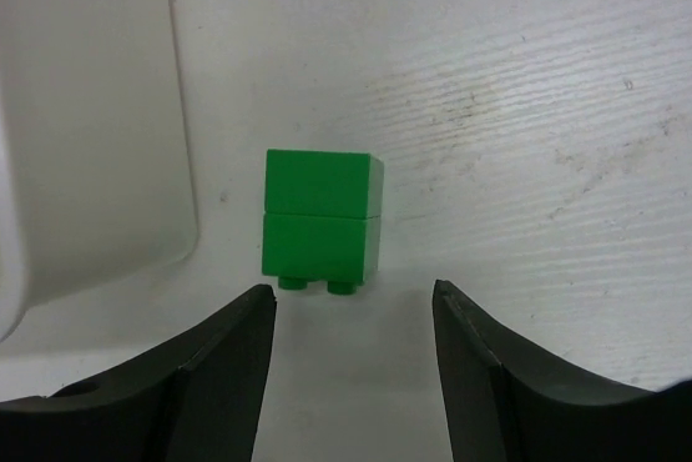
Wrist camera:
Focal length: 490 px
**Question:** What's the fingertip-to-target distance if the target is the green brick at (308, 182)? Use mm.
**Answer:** 36 millimeters

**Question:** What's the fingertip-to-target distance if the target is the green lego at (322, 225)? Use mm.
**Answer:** 22 millimeters

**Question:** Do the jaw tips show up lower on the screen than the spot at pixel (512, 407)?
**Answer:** no

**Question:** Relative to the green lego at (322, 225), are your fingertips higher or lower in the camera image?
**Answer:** lower

